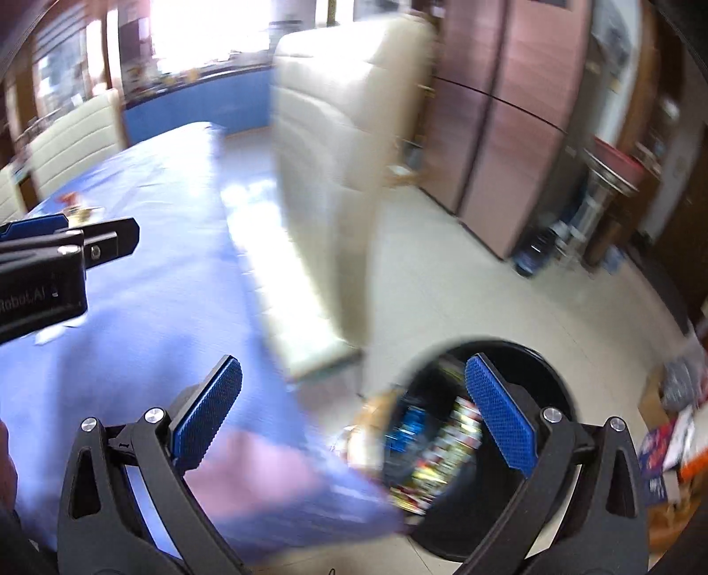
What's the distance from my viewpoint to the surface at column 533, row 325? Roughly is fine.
1094 millimetres

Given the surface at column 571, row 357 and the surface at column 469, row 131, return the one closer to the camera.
the surface at column 571, row 357

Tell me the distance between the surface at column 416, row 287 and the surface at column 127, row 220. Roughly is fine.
1181 millimetres

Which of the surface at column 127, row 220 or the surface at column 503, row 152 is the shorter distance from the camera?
the surface at column 127, row 220

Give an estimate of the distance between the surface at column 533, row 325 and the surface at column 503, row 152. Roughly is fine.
850 millimetres

